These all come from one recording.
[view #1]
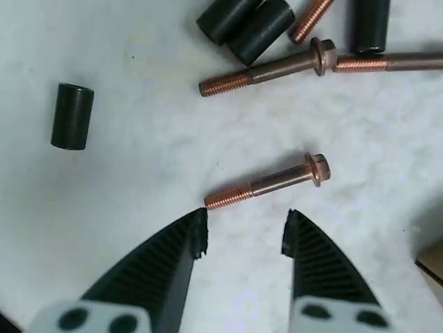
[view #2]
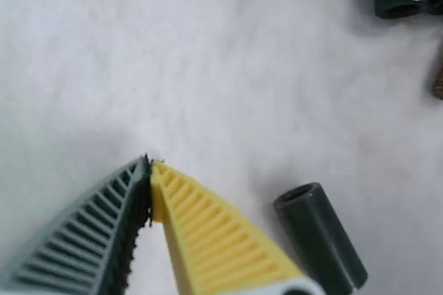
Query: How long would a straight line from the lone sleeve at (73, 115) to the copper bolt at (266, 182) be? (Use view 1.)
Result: 110 mm.
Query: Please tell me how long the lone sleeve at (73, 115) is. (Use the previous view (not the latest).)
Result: 34 mm.
